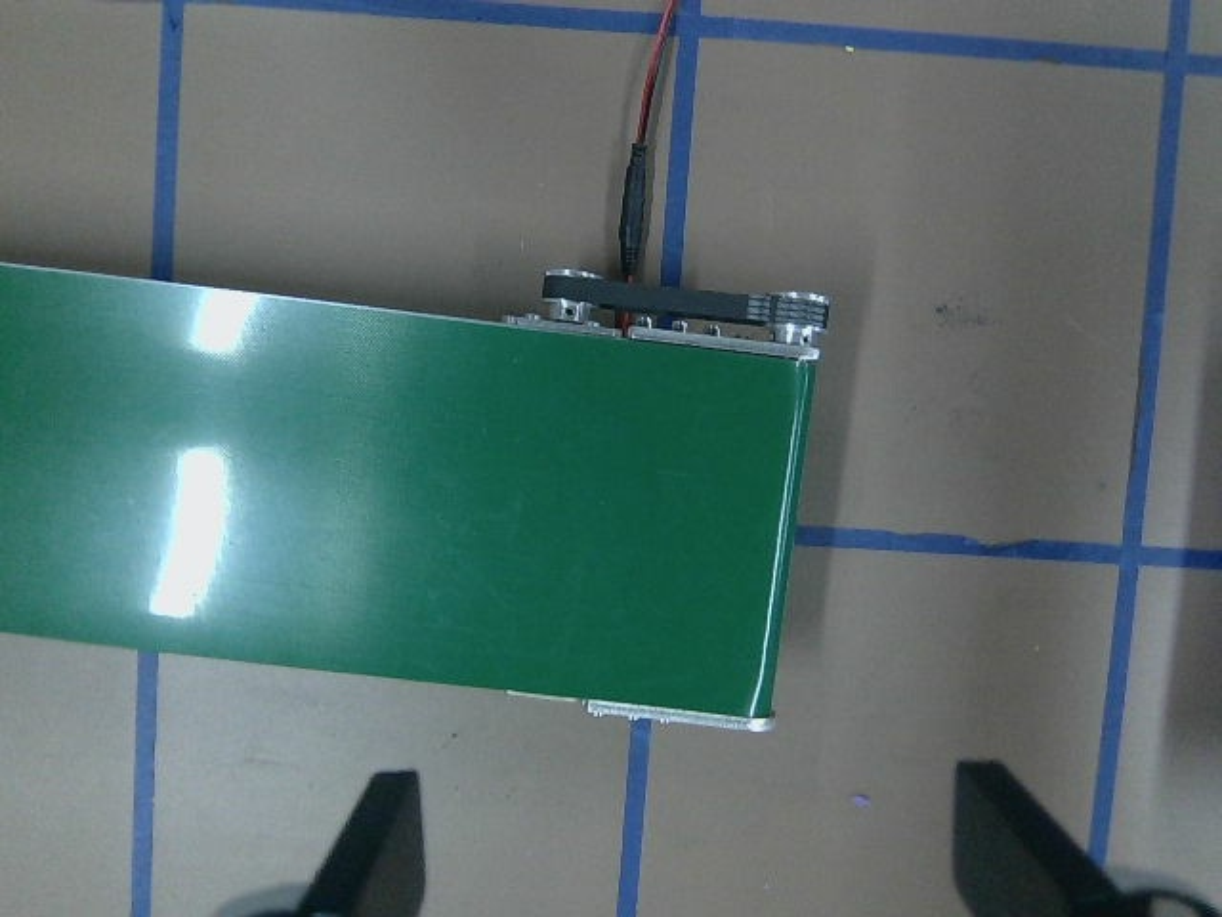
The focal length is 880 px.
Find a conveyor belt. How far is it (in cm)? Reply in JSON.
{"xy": [384, 516], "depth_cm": 36.9}
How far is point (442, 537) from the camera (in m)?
0.369
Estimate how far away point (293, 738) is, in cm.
44.0
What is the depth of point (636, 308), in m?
0.381
